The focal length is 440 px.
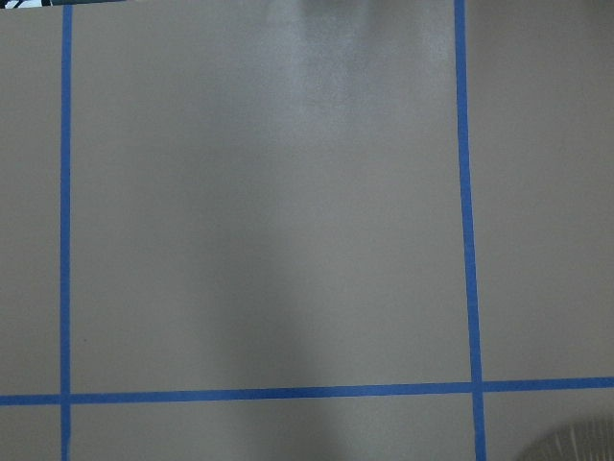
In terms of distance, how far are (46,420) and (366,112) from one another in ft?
1.439

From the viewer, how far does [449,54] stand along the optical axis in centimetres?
43.7

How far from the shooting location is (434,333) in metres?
0.424

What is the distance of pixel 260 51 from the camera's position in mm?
445

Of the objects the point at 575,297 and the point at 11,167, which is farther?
the point at 11,167

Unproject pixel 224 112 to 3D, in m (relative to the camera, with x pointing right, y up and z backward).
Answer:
(-0.082, 0.116, -0.443)

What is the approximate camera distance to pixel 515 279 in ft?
1.389

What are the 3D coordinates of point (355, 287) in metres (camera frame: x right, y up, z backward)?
(0.047, -0.057, -0.430)

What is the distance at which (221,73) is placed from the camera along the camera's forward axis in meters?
0.446

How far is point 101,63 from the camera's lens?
0.451 metres

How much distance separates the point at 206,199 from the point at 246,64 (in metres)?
0.141

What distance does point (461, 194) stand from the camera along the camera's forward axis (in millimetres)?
430

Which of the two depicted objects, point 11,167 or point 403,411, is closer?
point 403,411

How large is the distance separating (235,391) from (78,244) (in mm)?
214

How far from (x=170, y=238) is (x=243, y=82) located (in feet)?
0.566

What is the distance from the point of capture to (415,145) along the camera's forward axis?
1.424ft

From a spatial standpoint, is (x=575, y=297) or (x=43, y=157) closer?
(x=575, y=297)

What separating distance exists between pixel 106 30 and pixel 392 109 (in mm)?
304

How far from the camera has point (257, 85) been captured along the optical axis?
17.46 inches

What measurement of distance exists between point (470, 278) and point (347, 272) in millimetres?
118

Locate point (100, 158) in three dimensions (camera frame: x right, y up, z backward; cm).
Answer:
(-20.9, 7.1, -44.6)
